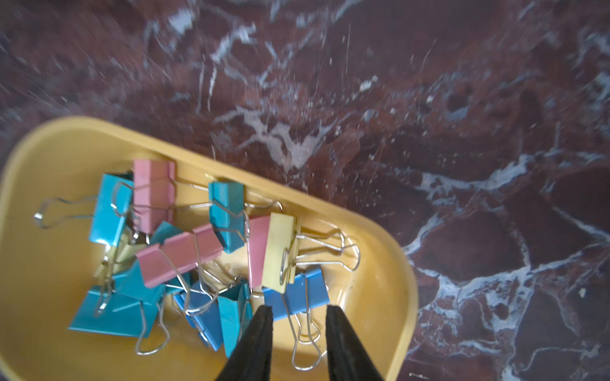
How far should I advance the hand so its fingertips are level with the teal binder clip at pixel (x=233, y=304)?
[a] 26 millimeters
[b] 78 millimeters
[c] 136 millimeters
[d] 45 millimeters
[d]
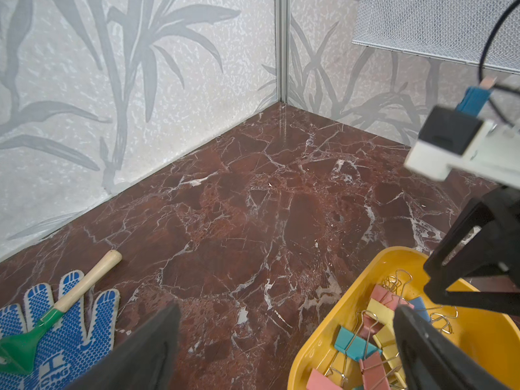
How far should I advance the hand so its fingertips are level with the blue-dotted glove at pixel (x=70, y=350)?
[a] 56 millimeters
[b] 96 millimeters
[b]
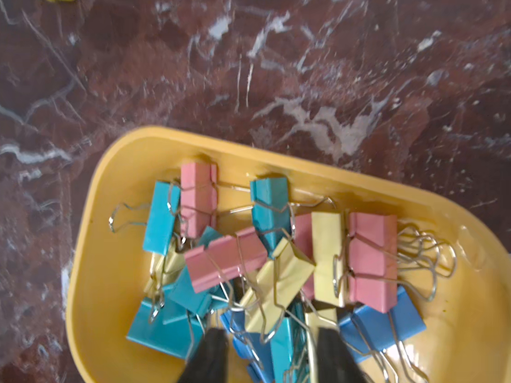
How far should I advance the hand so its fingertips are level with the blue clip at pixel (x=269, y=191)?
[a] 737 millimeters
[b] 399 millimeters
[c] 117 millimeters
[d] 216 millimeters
[c]
